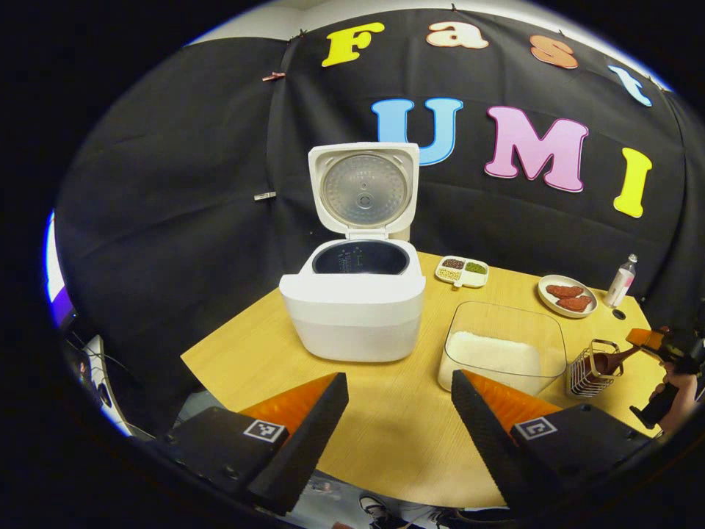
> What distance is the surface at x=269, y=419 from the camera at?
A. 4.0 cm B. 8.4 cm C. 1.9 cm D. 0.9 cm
B.
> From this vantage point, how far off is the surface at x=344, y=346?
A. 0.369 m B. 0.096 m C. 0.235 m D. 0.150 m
A.
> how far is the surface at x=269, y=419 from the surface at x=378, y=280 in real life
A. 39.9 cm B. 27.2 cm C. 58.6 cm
B.
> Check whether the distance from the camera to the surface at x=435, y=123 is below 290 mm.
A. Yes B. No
B.
